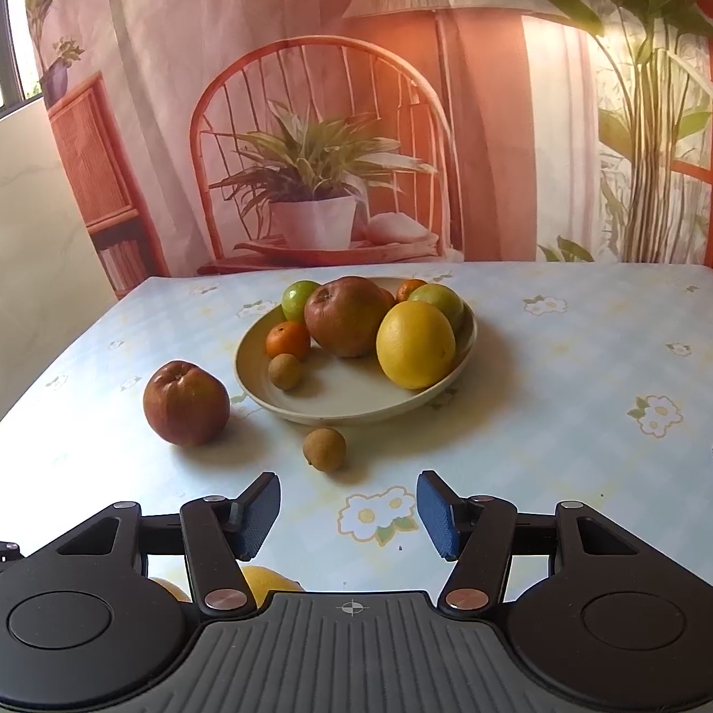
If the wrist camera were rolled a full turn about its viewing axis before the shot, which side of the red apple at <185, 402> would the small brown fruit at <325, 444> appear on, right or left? Right.
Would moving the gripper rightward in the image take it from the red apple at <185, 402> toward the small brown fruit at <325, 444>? Yes.
